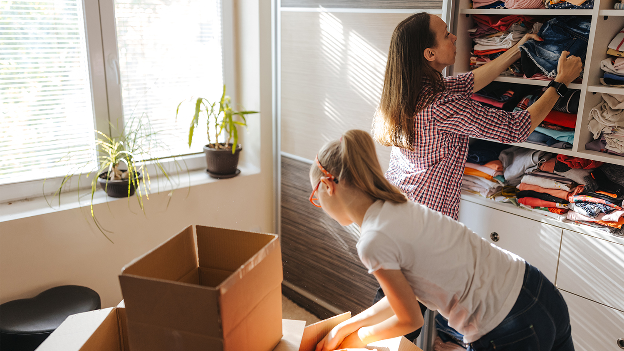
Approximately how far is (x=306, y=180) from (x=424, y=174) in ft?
3.02

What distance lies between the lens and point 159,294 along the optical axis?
0.78 metres

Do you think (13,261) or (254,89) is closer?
(13,261)

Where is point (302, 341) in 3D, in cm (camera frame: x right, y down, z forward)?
(-2, 38, 106)

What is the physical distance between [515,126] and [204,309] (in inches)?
44.8

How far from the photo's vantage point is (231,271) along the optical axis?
1.05 meters

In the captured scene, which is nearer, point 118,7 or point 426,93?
point 426,93

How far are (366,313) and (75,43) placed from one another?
1792 mm

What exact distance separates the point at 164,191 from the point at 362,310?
1133 mm

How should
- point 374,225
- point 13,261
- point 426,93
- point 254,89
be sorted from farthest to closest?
point 254,89
point 13,261
point 426,93
point 374,225

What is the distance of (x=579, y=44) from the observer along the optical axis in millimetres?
1565

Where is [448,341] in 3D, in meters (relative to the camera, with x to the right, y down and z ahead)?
(0.59, 0.72, 2.00)

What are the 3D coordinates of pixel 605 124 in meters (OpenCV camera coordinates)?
(0.98, -0.17, 1.54)

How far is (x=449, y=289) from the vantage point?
106cm

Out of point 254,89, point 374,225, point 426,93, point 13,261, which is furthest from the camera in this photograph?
point 254,89

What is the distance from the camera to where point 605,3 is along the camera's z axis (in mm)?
1459

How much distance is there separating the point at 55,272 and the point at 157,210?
1.64 ft

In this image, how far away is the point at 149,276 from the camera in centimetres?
90

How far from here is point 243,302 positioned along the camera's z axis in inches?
32.6

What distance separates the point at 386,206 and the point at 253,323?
396 millimetres

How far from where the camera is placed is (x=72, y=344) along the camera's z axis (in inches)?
37.6

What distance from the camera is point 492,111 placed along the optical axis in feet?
4.79

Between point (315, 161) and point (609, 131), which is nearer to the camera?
point (315, 161)
